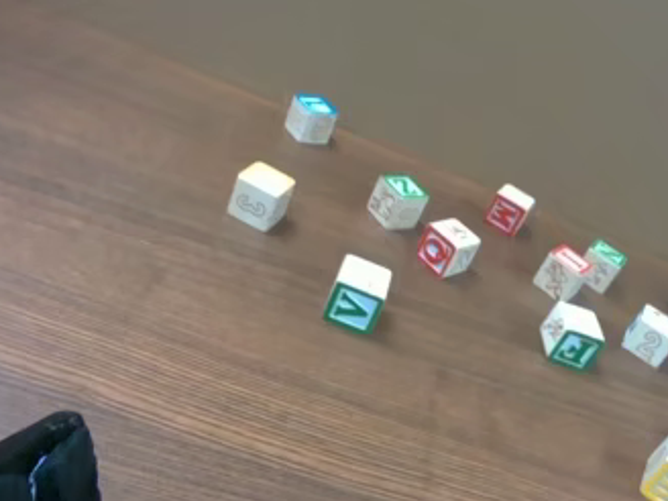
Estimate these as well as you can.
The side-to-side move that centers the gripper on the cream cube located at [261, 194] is 10.0 centimetres to the left.
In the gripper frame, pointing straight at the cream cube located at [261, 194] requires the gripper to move down.
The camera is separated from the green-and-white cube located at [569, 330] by 43.4 centimetres.
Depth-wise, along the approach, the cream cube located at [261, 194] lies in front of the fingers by 31.6 centimetres.
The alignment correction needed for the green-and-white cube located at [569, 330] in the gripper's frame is 9.9 centimetres to the right and 18.8 centimetres down.
